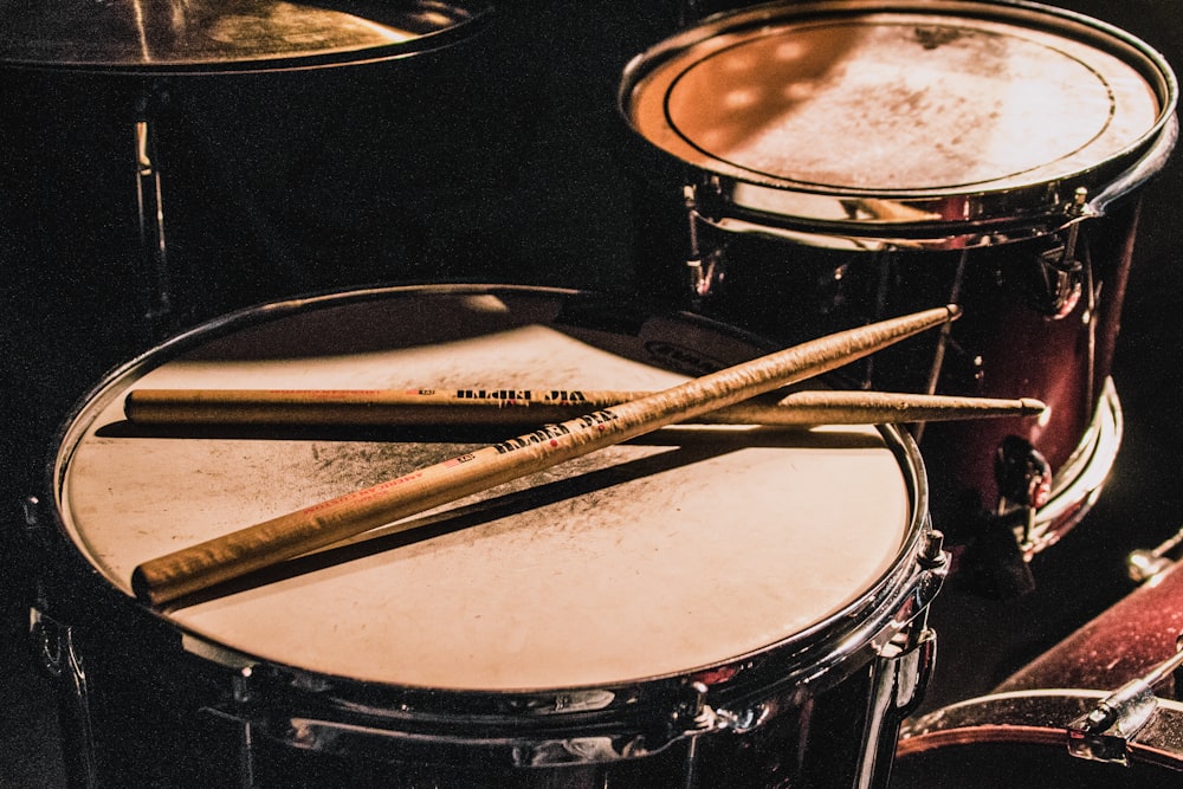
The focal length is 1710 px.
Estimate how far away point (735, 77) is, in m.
1.083
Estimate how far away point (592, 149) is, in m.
1.327
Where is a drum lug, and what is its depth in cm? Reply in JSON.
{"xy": [1064, 265], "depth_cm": 92.1}
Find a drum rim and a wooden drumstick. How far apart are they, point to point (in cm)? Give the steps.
Drum rim: at (537, 709), depth ~ 63.0 cm
Wooden drumstick: at (535, 409), depth ~ 76.0 cm
Offset across the image ~ 10.9 cm
Depth offset = 76.0 - 63.0 = 13.0 cm
Distance = sqrt(offset across the image**2 + depth offset**2) = sqrt(10.9**2 + 13.0**2) = 17.0 cm
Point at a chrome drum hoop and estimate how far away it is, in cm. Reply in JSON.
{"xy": [532, 711], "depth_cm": 63.0}
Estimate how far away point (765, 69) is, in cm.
109.8
